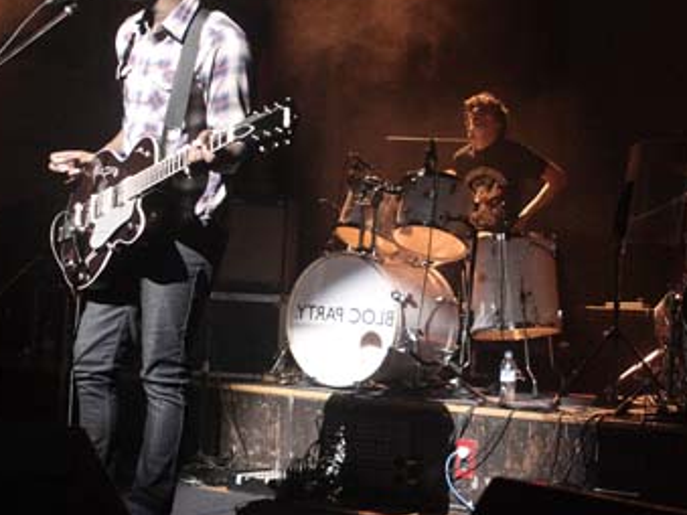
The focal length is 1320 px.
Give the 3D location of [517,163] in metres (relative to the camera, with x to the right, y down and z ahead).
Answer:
(1.13, -0.61, 8.54)

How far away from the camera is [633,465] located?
585 cm

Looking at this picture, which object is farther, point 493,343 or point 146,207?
point 493,343

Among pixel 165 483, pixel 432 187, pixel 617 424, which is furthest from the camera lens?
pixel 432 187

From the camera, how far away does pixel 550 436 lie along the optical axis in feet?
20.1

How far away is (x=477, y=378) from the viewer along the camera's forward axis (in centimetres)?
836

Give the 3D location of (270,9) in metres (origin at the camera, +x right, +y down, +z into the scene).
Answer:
(-0.53, -1.80, 9.54)

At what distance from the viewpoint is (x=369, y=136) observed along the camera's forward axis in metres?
9.85

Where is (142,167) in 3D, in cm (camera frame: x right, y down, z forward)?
(-69, -31, 455)

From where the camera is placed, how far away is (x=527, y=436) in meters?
6.20

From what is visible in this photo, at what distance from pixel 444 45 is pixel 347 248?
240 centimetres

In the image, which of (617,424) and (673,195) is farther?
(673,195)

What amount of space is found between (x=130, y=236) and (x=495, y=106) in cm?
444

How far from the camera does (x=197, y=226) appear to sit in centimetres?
448

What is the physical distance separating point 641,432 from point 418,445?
44.7 inches

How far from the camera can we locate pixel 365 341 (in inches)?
284

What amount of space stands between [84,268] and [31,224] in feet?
15.6

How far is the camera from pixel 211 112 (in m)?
4.56

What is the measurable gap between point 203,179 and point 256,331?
392 cm

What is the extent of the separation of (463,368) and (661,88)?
10.5ft

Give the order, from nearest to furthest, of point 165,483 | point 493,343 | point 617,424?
point 165,483, point 617,424, point 493,343

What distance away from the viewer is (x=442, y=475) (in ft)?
20.9

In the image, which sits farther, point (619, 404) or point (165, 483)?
point (619, 404)
